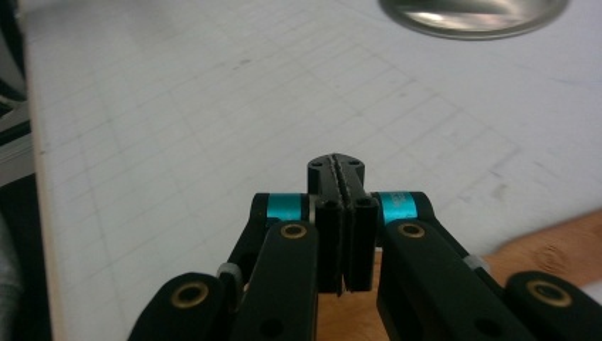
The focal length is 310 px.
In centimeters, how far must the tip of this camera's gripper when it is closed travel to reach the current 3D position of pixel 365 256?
4.2

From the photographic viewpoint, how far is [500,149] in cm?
16.8

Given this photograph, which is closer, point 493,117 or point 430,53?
point 493,117

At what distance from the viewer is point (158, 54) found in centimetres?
27.8

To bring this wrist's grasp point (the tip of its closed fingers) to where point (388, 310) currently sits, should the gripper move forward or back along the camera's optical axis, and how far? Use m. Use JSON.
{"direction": "back", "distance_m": 0.043}

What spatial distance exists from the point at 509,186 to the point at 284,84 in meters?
0.15

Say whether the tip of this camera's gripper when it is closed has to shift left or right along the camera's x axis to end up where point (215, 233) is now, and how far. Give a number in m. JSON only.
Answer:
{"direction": "left", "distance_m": 0.054}

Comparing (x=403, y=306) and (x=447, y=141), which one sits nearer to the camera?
(x=403, y=306)

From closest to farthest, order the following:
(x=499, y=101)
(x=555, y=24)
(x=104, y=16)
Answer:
(x=499, y=101) → (x=555, y=24) → (x=104, y=16)

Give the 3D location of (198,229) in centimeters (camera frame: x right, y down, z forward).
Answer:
(-5.5, 3.2, 16.6)

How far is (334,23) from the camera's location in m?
0.27

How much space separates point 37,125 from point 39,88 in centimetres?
5.5

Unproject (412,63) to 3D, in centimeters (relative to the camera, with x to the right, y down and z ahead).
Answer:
(8.0, -7.6, 22.0)

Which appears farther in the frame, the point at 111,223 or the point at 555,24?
the point at 555,24

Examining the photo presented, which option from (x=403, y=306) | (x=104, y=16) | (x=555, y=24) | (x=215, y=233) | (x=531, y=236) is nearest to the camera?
(x=403, y=306)

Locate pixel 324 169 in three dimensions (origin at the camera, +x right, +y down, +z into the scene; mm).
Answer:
(7, 0, 87)

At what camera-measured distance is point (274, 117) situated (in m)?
0.21

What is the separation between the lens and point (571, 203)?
0.475 ft

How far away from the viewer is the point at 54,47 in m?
0.32

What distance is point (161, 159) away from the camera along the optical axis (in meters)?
0.20

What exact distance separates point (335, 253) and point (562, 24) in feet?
0.87

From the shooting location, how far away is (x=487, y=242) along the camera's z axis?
0.14 m

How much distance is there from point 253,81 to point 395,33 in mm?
119

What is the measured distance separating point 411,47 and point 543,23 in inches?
3.68

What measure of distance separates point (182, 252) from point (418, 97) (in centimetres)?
16.9

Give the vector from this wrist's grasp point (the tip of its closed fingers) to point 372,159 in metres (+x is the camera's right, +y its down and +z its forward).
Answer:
(0.032, -0.012, 0.064)

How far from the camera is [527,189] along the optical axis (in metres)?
0.15
